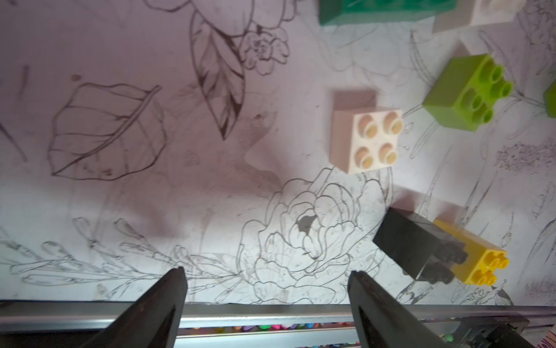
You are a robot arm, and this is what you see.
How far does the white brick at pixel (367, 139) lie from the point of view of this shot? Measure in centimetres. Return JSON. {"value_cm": 10.6}
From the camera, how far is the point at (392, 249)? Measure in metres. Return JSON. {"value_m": 0.150}
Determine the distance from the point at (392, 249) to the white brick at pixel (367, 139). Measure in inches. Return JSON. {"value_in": 3.7}
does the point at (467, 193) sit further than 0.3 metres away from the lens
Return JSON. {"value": false}
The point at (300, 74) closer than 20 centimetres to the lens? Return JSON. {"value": true}
